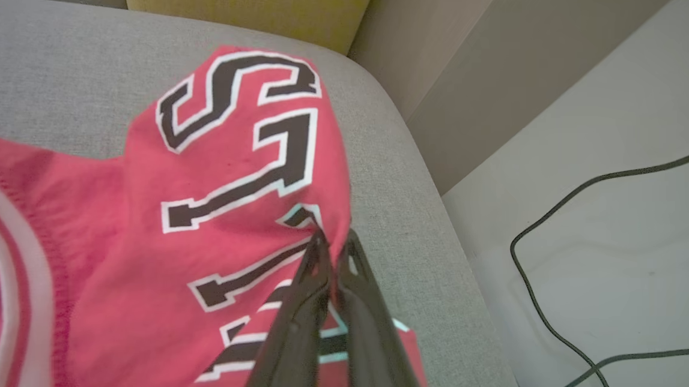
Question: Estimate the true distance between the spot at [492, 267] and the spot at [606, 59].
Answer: 38 cm

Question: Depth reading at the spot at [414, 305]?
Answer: 20 cm

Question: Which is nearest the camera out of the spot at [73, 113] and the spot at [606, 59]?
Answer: The spot at [73, 113]

